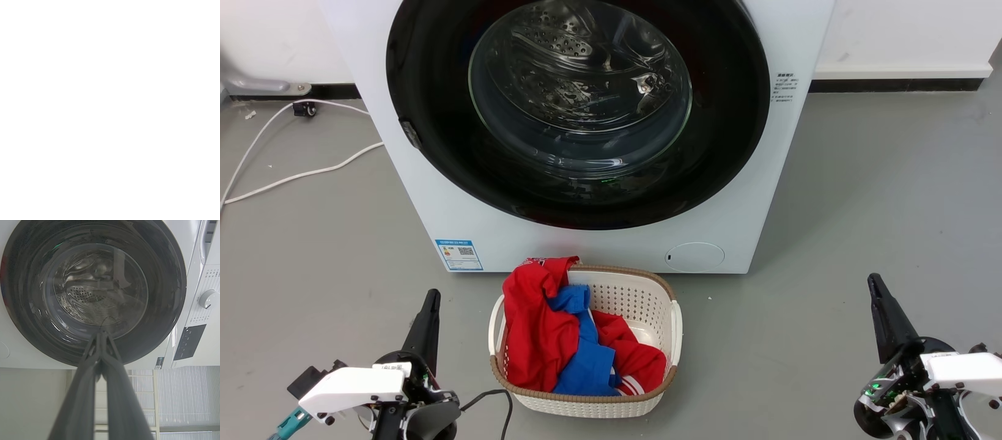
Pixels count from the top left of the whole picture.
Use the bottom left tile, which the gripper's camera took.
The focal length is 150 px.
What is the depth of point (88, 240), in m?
0.36
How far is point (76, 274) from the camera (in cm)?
45.0
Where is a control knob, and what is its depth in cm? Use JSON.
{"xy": [208, 298], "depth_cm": 42.9}
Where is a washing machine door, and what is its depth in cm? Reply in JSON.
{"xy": [20, 296], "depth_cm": 39.9}
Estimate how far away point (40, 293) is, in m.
0.43
